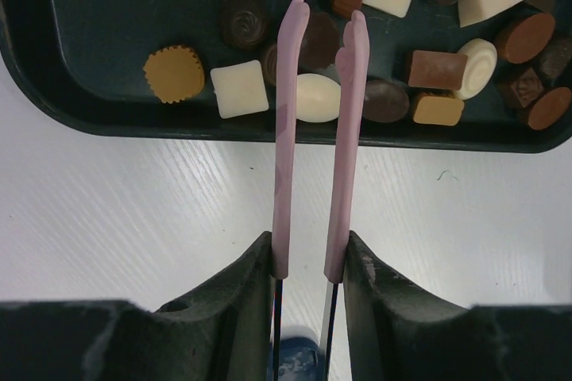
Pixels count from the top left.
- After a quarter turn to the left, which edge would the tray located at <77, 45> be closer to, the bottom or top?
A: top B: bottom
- B
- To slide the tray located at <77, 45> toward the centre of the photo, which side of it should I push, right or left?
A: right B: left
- B
